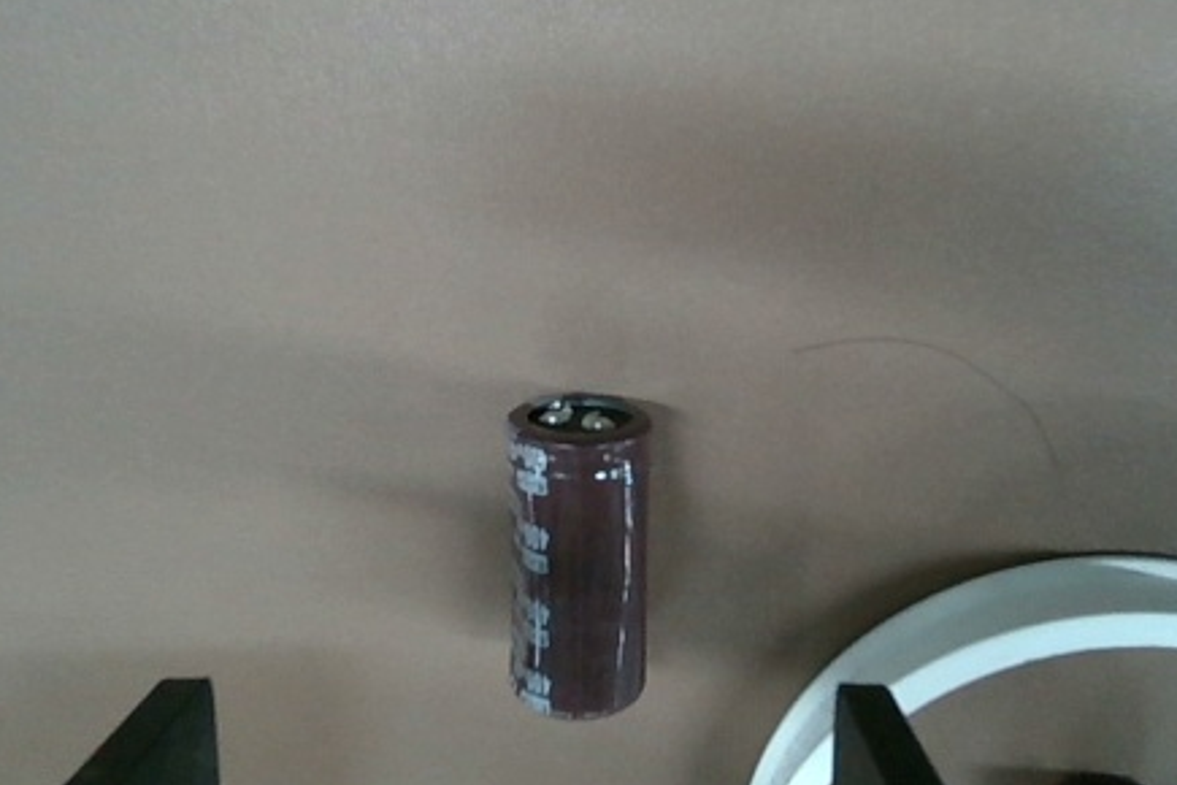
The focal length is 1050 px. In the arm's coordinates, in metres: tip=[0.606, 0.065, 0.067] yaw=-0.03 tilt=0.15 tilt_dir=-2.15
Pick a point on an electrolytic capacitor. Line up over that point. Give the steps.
Electrolytic capacitor: at (580, 556)
Going straight down, the gripper lands at: (556, 608)
Offset right in the picture ≈ 0.006 m
Offset up in the picture ≈ 0.011 m
Picture right, in the arm's axes = (cos(yaw), sin(yaw)) = (cos(-0.03), sin(-0.03)) = (1.000, -0.030)
Picture up, in the arm's axes = (-sin(yaw), cos(yaw)) = (0.030, 1.000)
Move = offset right × picture right + offset up × picture up = 0.006 × (1.000, -0.030) + 0.011 × (0.030, 1.000) = (0.006, 0.011) m
New position = tip + move = (0.606, 0.065) + (0.006, 0.011) = (0.612, 0.076) m
Distance to move = √(0.006² + 0.011²) = 0.013 m
Lined up to begin with (within 0.02 m)? 0.013 < 0.02, so yes
